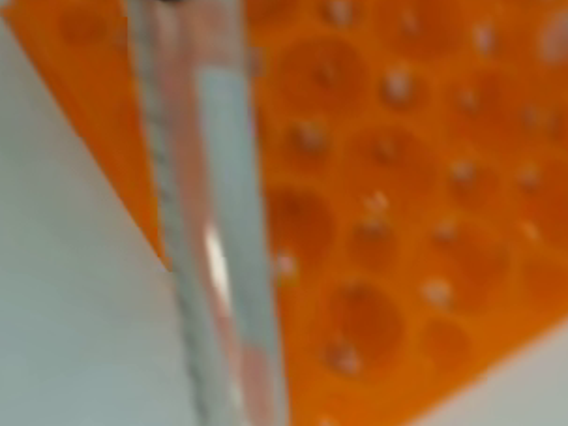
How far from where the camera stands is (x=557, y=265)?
0.338m

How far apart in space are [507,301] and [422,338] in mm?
28

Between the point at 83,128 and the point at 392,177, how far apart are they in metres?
0.106

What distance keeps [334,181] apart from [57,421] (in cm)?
11.9

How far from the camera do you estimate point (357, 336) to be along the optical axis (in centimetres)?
33.5

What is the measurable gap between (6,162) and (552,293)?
18.7 cm

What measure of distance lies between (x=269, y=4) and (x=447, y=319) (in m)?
0.116

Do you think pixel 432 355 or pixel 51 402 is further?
pixel 51 402

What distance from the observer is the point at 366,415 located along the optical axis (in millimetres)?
320

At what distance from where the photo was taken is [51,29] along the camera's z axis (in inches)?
13.43

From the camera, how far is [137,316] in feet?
1.224

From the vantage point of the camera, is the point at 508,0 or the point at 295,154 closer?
the point at 295,154

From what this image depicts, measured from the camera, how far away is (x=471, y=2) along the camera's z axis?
36.7 centimetres

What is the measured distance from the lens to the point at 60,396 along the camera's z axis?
14.23 inches

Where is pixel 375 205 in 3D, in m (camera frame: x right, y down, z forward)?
(0.028, -0.002, 0.342)

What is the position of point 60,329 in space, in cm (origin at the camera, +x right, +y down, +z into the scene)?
(-7.4, 3.8, 36.9)

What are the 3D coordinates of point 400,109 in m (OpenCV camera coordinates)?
(0.036, -0.032, 0.348)

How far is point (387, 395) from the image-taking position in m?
0.322

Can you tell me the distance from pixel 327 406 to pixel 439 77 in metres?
0.107

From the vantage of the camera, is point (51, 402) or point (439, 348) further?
point (51, 402)

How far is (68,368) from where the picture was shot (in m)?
0.365
